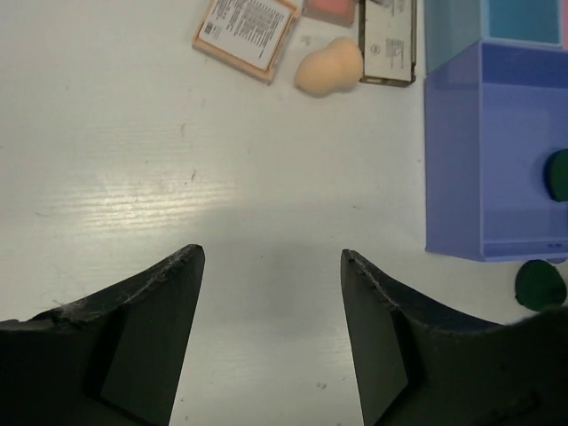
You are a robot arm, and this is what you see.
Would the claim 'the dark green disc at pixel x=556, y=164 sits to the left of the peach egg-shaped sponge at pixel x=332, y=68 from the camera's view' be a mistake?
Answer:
Yes
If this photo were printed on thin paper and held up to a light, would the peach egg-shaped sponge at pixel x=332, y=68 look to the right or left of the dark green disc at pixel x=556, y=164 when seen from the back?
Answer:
Right
